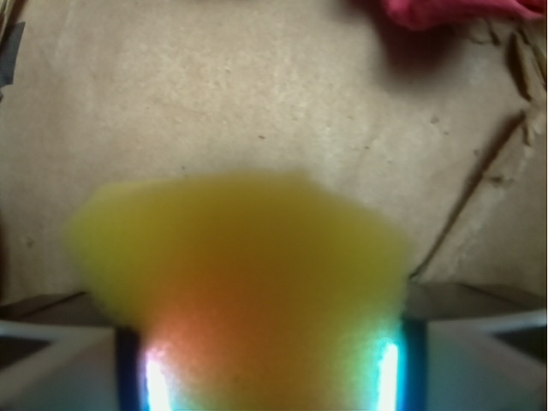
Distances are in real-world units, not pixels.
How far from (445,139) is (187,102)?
0.059 m

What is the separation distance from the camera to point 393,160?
6.3cm

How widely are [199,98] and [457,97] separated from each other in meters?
0.059

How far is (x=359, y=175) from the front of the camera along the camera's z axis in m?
0.063

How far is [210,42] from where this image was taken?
6.0 cm

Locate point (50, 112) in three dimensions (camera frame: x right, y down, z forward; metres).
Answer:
(-0.047, -0.022, 0.060)

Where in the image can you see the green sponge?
(249, 265)

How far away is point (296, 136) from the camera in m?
0.062

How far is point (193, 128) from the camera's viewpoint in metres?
0.062

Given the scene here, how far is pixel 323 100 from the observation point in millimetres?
62

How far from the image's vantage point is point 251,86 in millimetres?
61

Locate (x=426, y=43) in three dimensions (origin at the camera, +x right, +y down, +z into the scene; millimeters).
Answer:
(38, -38, 60)

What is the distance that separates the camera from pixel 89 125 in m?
0.062

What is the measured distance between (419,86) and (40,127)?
8.6 cm

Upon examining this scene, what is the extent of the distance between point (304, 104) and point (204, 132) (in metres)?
0.023
